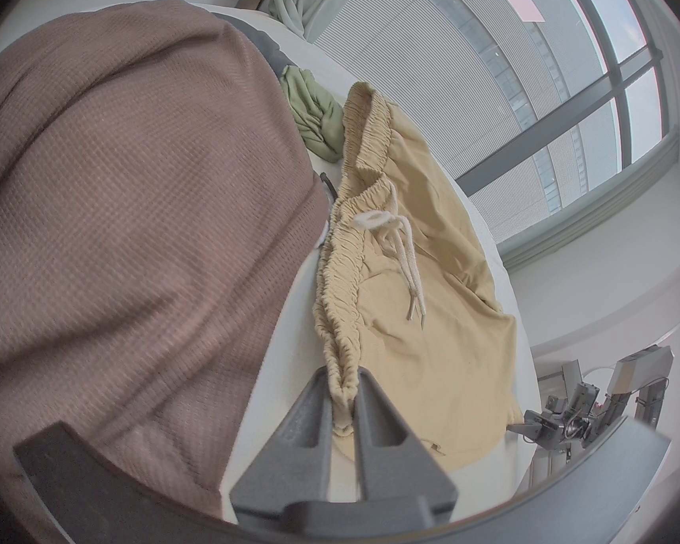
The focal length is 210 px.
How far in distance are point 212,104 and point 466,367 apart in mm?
331

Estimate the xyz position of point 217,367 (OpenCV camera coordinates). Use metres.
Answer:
(-0.047, 0.038, 0.068)

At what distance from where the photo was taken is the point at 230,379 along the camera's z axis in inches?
2.78

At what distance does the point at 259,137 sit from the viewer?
3.84 inches

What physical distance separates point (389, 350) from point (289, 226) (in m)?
0.101

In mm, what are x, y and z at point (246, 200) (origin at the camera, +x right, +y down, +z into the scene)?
(-42, -32, 84)

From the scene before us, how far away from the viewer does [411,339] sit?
15.0 centimetres

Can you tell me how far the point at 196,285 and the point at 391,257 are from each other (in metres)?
0.140

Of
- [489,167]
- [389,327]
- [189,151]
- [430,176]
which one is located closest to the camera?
[189,151]

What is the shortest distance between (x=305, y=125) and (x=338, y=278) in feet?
0.556

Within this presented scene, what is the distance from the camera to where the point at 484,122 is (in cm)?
91.5

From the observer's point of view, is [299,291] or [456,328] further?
[456,328]

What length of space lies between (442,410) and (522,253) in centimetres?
203.8

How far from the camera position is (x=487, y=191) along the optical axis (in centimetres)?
120.1

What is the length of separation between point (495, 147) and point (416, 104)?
0.652 m

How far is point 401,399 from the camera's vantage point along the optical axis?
0.408 feet

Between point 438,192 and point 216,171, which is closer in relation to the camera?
point 216,171

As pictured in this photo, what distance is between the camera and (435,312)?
0.210 m

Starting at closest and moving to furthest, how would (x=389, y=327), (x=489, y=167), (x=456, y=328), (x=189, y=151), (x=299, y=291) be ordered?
(x=189, y=151) → (x=299, y=291) → (x=389, y=327) → (x=456, y=328) → (x=489, y=167)

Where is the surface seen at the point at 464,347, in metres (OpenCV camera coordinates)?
(0.156, 0.097, 0.227)

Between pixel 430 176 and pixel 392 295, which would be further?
pixel 430 176

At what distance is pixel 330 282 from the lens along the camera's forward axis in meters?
0.107

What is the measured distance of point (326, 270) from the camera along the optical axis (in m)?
0.112
